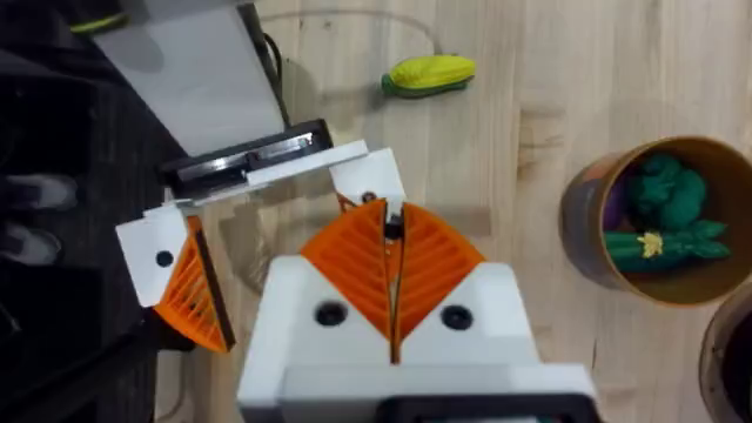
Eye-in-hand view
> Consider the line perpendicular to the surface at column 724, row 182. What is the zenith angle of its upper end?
74°
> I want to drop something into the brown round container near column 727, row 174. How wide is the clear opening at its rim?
5.3 inches
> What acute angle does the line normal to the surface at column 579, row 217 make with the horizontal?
7°
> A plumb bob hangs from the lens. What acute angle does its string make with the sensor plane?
89°
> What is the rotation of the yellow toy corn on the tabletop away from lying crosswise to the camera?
8°
